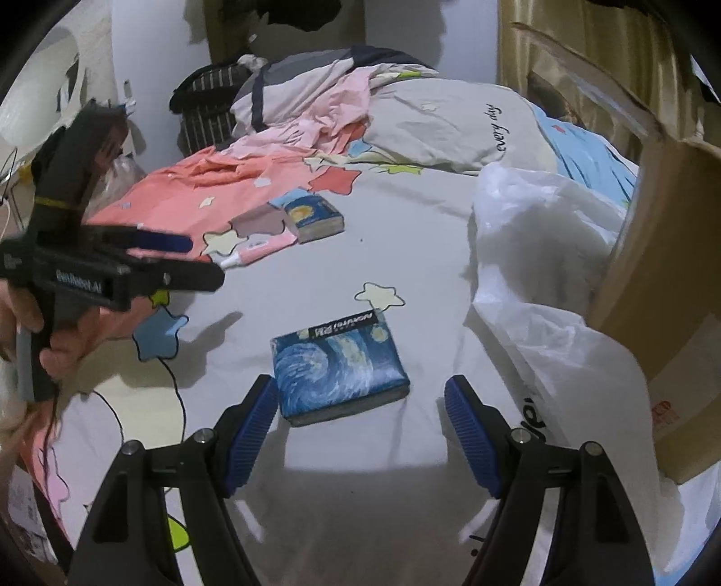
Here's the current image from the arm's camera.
What's the distance from my viewpoint to the spot at pixel x=354, y=273?
21.5 cm
What's the distance from my viewpoint to the spot at pixel x=523, y=208?
21.6 cm
What's the distance from my viewpoint to the spot at pixel x=292, y=144?
49.2 cm
What's the distance from my viewpoint to the spot at pixel x=311, y=490?
10.7 cm
What's the distance from my viewpoint to the spot at pixel x=245, y=121?
52.0 cm
What's the distance from my viewpoint to the spot at pixel x=377, y=471?
11.3 cm
What's the camera's distance to the spot at pixel x=292, y=78?
46.6 cm
Compute the norm of the vector from the spot at pixel x=292, y=144 to the spot at pixel x=377, y=471.
58.4 cm
